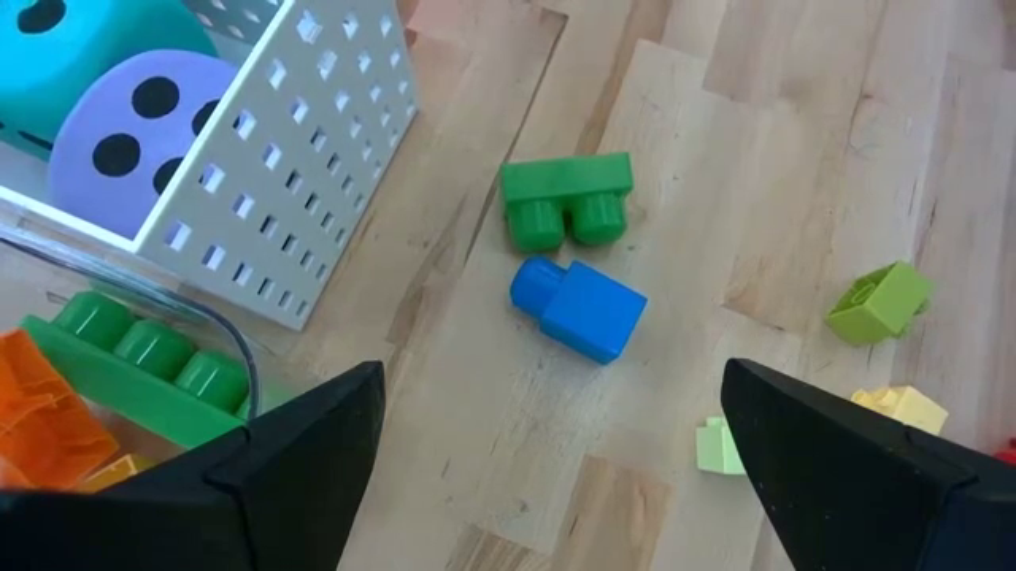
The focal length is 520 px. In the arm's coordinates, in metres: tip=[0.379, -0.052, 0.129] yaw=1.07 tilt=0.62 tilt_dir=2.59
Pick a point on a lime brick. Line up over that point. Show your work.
Lime brick: at (877, 300)
Spot straight below the gripper: (524, 408)
Offset right in the picture ~ 0.160 m
Offset up in the picture ~ 0.048 m
Picture right, in the arm's axes = (cos(yaw), sin(yaw)) = (cos(1.07), sin(1.07)) = (0.480, 0.877)
Picture up, in the arm's axes = (-sin(yaw), cos(yaw)) = (-0.877, 0.480)
Move = offset right * picture right + offset up * picture up = 0.160 * (0.480, 0.877) + 0.048 * (-0.877, 0.480) = (0.035, 0.163) m
New position = tip + move = (0.379, -0.052) + (0.035, 0.163) = (0.414, 0.111) m
Distance to move = sqrt(0.035**2 + 0.163**2) = 0.167 m
Already lined up (within 0.02 m)? 0.167 >= 0.02, so no
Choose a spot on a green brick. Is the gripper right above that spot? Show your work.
Green brick: at (567, 199)
Spot straight below the gripper: (524, 408)
Offset right in the picture ~ 0.020 m
Offset up in the picture ~ 0.097 m
Picture right, in the arm's axes = (cos(yaw), sin(yaw)) = (cos(1.07), sin(1.07)) = (0.480, 0.877)
Picture up, in the arm's axes = (-sin(yaw), cos(yaw)) = (-0.877, 0.480)
Move = offset right * picture right + offset up * picture up = 0.020 * (0.480, 0.877) + 0.097 * (-0.877, 0.480) = (-0.075, 0.064) m
New position = tip + move = (0.379, -0.052) + (-0.075, 0.064) = (0.304, 0.012) m
Distance to move = sqrt((-0.075)**2 + 0.064**2) = 0.099 m
Lined up (within 0.02 m)? 0.099 >= 0.02, so no
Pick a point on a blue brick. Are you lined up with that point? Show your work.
Blue brick: at (580, 308)
Spot straight below the gripper: (524, 408)
Offset right in the picture ~ 0.023 m
Offset up in the picture ~ 0.042 m
Picture right, in the arm's axes = (cos(yaw), sin(yaw)) = (cos(1.07), sin(1.07)) = (0.480, 0.877)
Picture up, in the arm's axes = (-sin(yaw), cos(yaw)) = (-0.877, 0.480)
Move = offset right * picture right + offset up * picture up = 0.023 * (0.480, 0.877) + 0.042 * (-0.877, 0.480) = (-0.026, 0.040) m
New position = tip + move = (0.379, -0.052) + (-0.026, 0.040) = (0.353, -0.012) m
Distance to move = sqrt((-0.026)**2 + 0.040**2) = 0.048 m
Lined up (within 0.02 m)? 0.048 >= 0.02, so no
